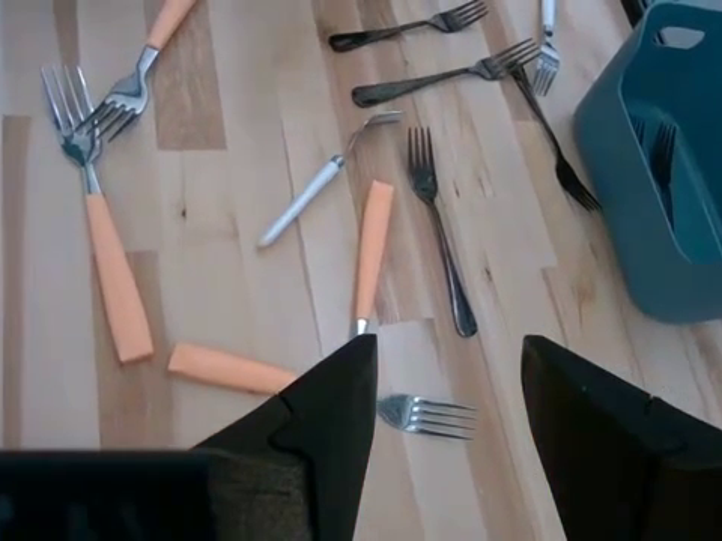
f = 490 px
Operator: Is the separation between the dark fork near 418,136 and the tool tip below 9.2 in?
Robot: No
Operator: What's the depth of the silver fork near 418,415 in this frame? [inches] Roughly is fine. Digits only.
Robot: 13
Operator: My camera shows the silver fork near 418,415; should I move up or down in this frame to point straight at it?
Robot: down
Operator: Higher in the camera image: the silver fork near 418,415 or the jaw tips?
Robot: The jaw tips
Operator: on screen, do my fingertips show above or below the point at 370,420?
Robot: Above
